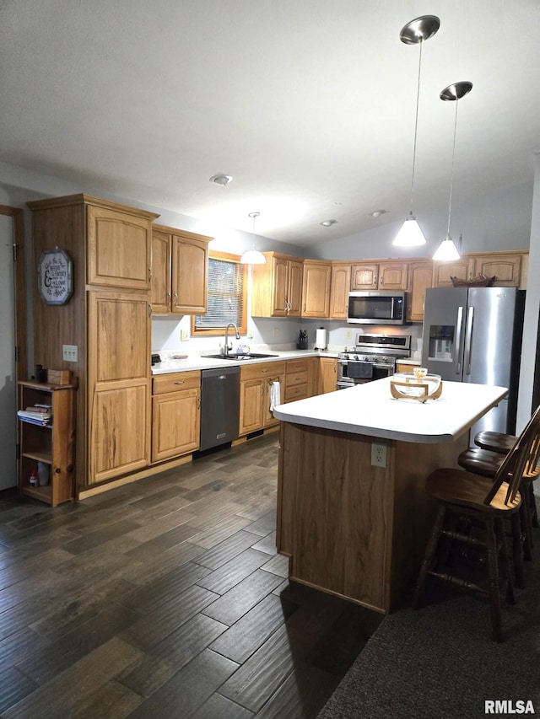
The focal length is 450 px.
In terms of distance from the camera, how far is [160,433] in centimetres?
381

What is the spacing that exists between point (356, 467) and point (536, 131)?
3355 millimetres

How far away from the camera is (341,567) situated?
218 centimetres

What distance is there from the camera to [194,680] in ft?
5.45

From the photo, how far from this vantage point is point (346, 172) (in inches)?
162

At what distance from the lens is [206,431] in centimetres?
429

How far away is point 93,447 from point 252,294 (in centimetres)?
308

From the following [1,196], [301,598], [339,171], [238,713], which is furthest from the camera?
[339,171]

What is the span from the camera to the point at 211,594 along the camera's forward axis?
7.22ft

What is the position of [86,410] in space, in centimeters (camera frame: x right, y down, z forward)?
(-129, 35, 319)

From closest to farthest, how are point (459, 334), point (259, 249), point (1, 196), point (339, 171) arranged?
point (1, 196) < point (339, 171) < point (459, 334) < point (259, 249)

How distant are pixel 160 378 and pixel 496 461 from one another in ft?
8.27

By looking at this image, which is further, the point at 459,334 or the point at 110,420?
the point at 459,334

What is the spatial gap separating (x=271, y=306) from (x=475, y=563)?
12.5 ft

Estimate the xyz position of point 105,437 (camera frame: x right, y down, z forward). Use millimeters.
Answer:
(-1204, 570, 3338)

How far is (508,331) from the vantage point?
15.0 ft

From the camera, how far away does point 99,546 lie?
8.63 ft

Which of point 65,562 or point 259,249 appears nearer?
point 65,562

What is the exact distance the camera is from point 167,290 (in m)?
4.05

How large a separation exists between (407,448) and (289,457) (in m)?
0.58

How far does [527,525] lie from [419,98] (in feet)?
9.04

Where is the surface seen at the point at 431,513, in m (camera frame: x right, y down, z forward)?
(0.91, 0.87, 2.55)

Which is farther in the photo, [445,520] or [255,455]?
[255,455]
